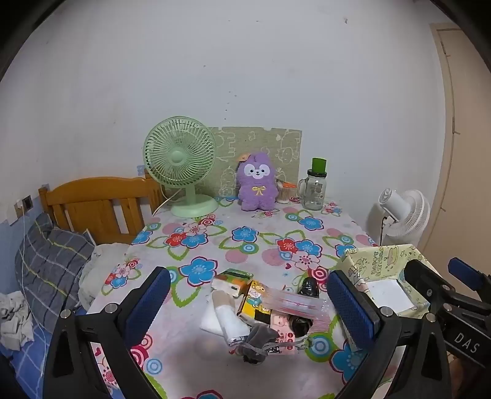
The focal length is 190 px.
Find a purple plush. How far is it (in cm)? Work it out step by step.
Location: (258, 191)
Opposite edges: (239, 183), (275, 180)
Size in the image = √((275 - 239)² + (183 - 180)²) = 36 px
Actual size ≈ 13.2 cm
Depth = focal length · actual size / size in the image = 190 · 13.2 / 36 = 69.7 cm
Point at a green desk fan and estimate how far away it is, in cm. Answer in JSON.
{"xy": [179, 149], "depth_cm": 47.0}
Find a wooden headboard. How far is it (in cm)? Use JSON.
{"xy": [87, 200], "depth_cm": 69.4}
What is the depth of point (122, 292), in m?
0.305
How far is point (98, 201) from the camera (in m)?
0.705
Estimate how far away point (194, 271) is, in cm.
38.3
